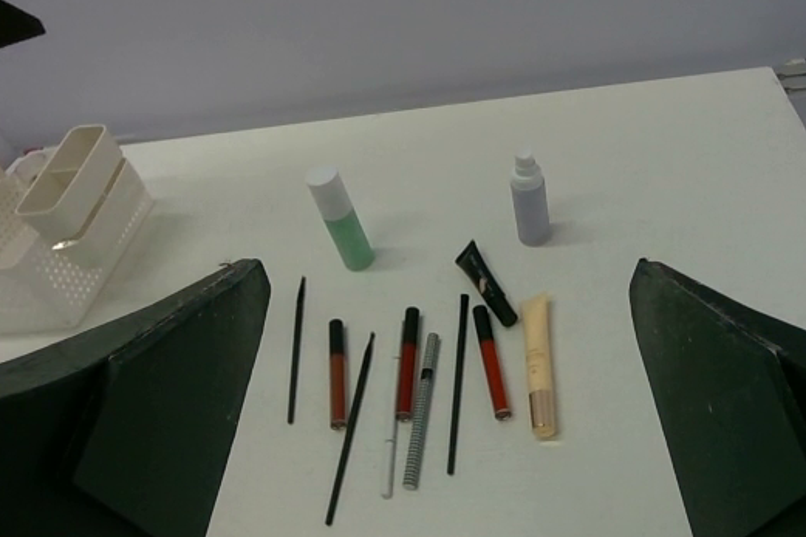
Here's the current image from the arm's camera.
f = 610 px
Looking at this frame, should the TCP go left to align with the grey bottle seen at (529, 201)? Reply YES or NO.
NO.
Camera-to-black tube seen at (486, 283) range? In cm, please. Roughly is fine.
Maybe 54 centimeters.
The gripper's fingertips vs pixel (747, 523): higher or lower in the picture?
In the picture, the gripper's fingertips appear higher than pixel (747, 523).
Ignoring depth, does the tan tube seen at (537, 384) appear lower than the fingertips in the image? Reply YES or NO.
YES.
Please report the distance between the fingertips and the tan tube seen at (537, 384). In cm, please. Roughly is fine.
I'd put it at 34 centimeters.
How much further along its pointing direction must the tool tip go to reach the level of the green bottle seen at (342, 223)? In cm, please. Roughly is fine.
26 centimeters forward.
